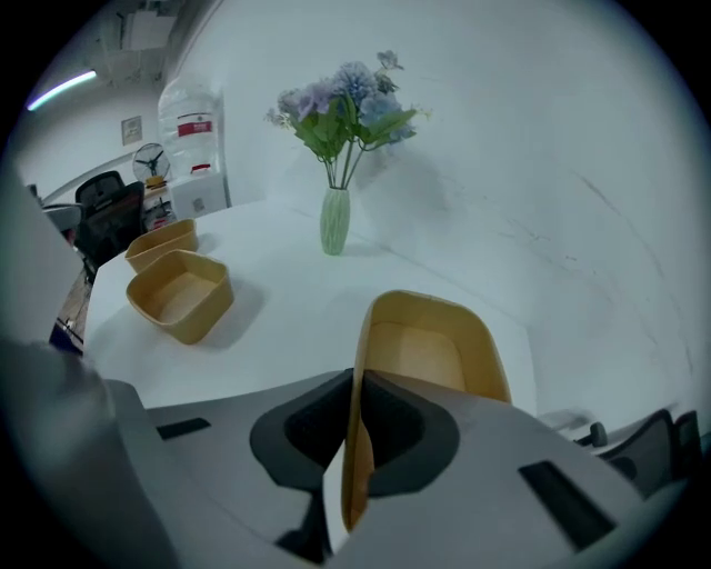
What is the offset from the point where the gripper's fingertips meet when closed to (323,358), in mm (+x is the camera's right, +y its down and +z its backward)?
(-34, 32, -81)

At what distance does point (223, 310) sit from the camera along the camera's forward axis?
7.49 inches

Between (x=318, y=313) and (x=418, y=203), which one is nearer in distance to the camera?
(x=318, y=313)

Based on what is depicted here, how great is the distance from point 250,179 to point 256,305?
67.5 cm

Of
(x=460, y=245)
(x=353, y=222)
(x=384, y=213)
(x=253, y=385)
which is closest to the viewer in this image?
(x=253, y=385)

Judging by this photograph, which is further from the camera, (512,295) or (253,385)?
(512,295)

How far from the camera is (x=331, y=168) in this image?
25.7 centimetres

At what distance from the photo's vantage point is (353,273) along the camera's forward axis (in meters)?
0.32

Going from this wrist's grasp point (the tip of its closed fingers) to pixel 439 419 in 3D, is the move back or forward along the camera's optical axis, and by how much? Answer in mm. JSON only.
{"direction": "back", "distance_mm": 57}

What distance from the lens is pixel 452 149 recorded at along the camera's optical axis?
23.2 centimetres

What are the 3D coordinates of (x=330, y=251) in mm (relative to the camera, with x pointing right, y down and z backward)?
(-60, -76, -348)

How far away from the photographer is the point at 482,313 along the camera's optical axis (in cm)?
30.4

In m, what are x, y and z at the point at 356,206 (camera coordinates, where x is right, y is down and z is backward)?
(-0.006, -0.207, -0.400)

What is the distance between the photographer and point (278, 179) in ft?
1.60

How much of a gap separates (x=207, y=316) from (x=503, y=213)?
0.49 metres

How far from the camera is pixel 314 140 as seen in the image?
20.8cm

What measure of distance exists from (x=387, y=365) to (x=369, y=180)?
37.9cm

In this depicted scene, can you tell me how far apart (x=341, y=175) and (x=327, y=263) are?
0.794 ft

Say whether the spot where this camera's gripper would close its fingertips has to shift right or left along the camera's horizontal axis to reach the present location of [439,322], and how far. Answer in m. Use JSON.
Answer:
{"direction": "right", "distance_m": 0.087}

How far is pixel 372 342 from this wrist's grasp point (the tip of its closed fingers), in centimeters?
4.3

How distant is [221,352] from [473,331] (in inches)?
10.98

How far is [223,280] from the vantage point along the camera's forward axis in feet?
0.57

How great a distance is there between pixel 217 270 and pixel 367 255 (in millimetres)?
291

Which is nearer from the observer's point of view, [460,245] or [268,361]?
[268,361]

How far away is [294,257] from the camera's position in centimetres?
32.2

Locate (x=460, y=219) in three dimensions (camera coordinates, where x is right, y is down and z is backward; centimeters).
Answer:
(20.6, -13.7, -29.3)

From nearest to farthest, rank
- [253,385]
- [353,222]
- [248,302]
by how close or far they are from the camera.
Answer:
[253,385], [248,302], [353,222]
